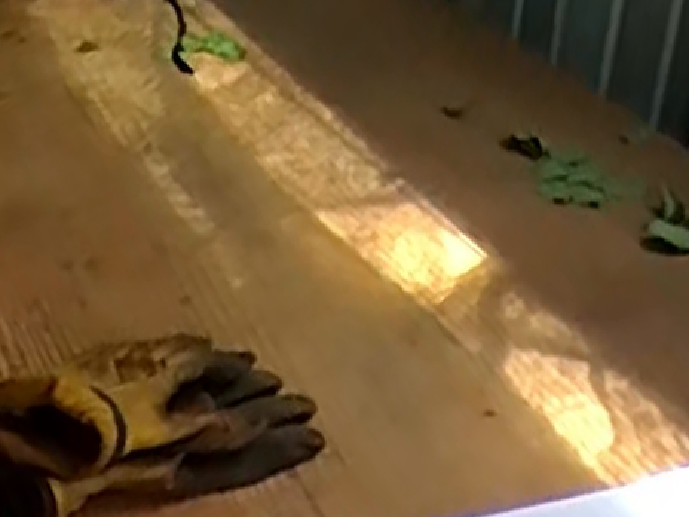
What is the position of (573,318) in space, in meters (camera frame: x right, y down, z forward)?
(0.180, 0.047, 0.918)

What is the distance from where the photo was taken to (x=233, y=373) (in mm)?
753

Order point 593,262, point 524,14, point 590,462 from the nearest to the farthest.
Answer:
point 590,462
point 593,262
point 524,14

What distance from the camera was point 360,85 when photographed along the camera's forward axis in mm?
1287

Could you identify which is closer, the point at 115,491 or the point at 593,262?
the point at 115,491

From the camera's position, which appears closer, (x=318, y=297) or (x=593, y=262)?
(x=318, y=297)

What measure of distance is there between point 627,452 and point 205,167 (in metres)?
0.50

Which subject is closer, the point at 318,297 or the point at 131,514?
the point at 131,514

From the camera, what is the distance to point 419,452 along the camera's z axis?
75.8cm

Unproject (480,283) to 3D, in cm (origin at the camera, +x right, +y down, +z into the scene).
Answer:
(11.1, 2.0, 95.3)

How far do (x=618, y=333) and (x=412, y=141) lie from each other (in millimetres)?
355

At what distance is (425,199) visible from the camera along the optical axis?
1.08 metres

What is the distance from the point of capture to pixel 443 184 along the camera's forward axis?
1.11 meters

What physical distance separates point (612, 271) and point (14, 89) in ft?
1.99

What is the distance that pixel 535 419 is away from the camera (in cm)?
80.0

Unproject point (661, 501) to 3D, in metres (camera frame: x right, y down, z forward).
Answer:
(0.191, 0.146, 0.705)

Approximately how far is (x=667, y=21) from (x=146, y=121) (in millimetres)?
695

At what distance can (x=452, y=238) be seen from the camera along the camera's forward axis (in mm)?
1009

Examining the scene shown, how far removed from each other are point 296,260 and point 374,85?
40.1 cm

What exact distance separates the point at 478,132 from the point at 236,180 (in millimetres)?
282

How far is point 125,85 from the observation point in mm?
1193

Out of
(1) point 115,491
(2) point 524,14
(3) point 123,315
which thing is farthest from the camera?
(2) point 524,14

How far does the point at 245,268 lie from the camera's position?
94.0cm
